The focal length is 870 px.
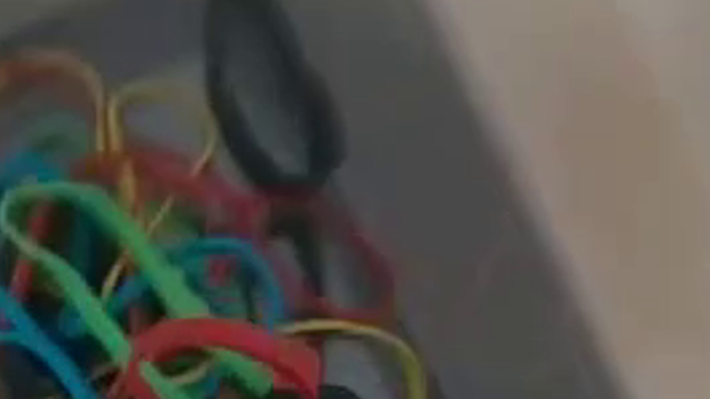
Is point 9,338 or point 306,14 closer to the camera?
point 9,338

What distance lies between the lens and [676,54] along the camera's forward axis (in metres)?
0.263

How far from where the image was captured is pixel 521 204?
0.806 ft

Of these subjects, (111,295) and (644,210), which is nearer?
(111,295)

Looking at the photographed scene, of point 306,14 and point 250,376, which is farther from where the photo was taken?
point 306,14

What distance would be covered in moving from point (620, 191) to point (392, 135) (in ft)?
0.209

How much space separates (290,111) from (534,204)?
0.070m

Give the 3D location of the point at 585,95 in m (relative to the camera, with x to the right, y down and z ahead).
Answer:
(0.061, -0.027, 0.256)

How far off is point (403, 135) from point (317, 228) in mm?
35

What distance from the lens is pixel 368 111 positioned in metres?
0.243

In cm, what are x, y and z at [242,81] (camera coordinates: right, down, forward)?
(-3.1, -3.1, 23.7)

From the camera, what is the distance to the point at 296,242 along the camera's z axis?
0.230 m

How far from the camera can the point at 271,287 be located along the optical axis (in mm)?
215

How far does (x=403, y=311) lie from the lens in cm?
23.2

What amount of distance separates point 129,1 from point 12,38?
0.033m

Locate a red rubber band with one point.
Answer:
(202,336)

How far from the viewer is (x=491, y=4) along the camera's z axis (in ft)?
0.841

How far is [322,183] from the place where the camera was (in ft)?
0.771
